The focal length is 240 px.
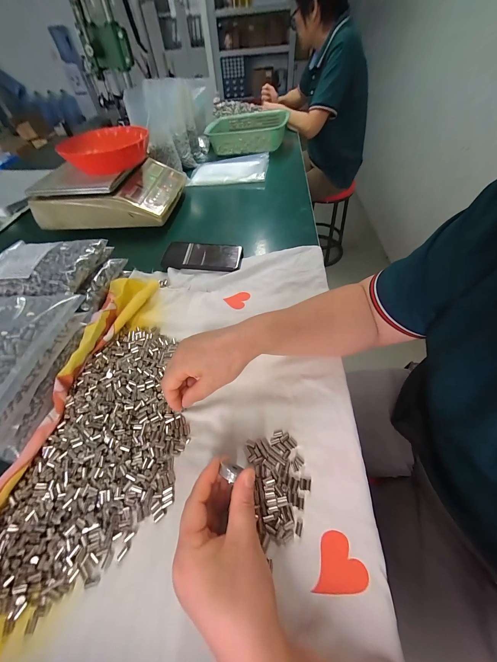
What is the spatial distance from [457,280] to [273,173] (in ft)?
2.610

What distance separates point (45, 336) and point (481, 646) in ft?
2.015

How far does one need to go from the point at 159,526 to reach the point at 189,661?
0.092 metres

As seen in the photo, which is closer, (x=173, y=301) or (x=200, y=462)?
(x=200, y=462)

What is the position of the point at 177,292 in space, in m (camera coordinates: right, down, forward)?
(-0.130, -0.070, 0.433)

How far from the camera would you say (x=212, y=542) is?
179 millimetres

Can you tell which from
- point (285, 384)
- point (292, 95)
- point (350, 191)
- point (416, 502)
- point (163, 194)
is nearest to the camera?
point (285, 384)

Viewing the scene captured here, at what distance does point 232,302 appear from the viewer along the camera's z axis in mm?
421

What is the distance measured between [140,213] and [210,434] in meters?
0.523

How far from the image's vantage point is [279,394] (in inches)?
12.21

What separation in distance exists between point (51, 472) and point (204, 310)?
0.914ft

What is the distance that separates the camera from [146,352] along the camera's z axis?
1.190 ft

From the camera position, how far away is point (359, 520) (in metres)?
0.229

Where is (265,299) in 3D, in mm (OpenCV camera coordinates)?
(31, -57, 423)

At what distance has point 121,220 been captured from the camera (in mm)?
568

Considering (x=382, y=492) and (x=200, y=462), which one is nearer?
(x=200, y=462)

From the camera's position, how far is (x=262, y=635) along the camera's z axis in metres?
0.146

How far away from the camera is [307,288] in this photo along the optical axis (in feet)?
1.403

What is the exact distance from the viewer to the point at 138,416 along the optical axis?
294mm

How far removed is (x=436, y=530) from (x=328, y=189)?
138.2cm

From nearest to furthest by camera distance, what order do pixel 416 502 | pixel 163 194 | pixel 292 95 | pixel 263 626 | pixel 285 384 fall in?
pixel 263 626 < pixel 285 384 < pixel 416 502 < pixel 163 194 < pixel 292 95

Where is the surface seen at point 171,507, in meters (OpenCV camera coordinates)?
(-0.079, 0.183, 0.245)
